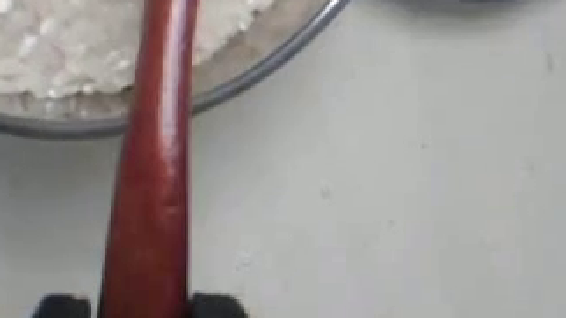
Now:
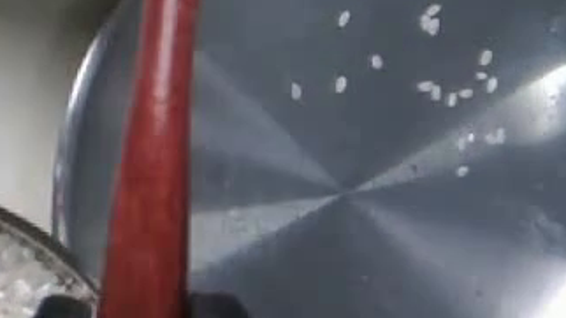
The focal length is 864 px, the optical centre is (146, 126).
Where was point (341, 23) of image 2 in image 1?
out of view
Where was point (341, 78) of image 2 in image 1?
out of view
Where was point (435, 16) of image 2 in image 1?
out of view
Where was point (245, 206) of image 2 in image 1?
out of view
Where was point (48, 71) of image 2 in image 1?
out of view
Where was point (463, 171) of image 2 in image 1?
out of view
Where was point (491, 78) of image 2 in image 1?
out of view
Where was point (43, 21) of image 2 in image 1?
out of view
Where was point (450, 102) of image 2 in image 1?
out of view
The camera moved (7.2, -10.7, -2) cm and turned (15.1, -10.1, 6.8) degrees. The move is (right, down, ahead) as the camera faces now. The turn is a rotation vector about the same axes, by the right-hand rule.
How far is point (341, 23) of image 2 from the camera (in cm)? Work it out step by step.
Match in image 1: out of view, so can't triangulate
Estimated depth ~ 26.5 cm
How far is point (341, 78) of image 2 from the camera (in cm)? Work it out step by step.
Match in image 1: out of view, so can't triangulate
Estimated depth ~ 26.7 cm
